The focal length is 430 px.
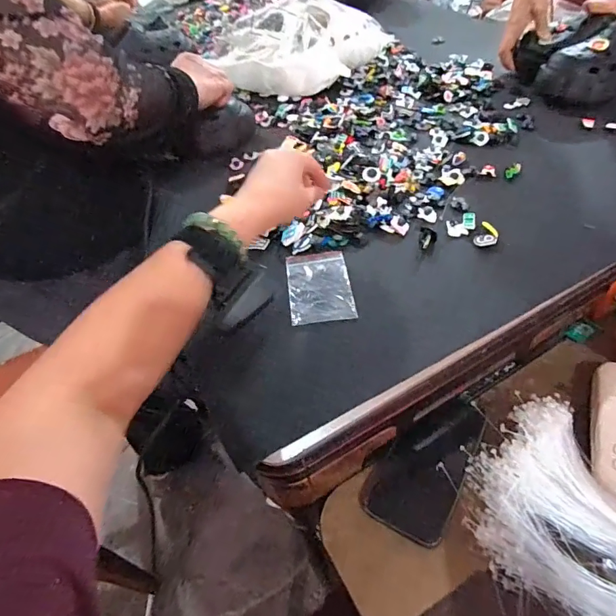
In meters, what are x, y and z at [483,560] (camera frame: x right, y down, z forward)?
(0.158, 0.226, 0.395)

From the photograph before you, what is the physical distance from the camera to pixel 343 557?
1.399ft

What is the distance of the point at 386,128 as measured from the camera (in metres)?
0.715

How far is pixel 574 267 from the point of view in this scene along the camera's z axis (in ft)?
1.559

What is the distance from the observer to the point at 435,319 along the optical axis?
45.7cm

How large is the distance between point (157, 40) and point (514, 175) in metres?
0.840

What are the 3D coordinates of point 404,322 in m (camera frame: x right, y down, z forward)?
(0.103, 0.015, 0.457)

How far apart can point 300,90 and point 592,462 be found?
737 millimetres

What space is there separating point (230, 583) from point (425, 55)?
1.291 m

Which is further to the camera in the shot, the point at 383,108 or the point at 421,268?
the point at 383,108

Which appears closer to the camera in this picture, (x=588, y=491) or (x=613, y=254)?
(x=588, y=491)

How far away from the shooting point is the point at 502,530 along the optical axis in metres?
0.401

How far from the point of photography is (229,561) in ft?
3.390

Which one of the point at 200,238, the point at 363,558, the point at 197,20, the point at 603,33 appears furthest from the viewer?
the point at 197,20

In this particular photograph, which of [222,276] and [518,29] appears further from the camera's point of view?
[518,29]

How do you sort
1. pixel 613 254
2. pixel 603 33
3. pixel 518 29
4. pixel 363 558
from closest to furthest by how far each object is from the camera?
pixel 363 558 < pixel 613 254 < pixel 603 33 < pixel 518 29

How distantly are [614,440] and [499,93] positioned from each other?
627 millimetres

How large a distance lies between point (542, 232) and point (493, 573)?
365 millimetres

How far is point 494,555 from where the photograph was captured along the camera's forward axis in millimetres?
394

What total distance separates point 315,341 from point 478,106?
563 mm

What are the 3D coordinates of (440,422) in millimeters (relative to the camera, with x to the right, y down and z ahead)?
(159, 135, 516)

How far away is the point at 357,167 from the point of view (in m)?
0.628

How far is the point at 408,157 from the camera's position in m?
0.641
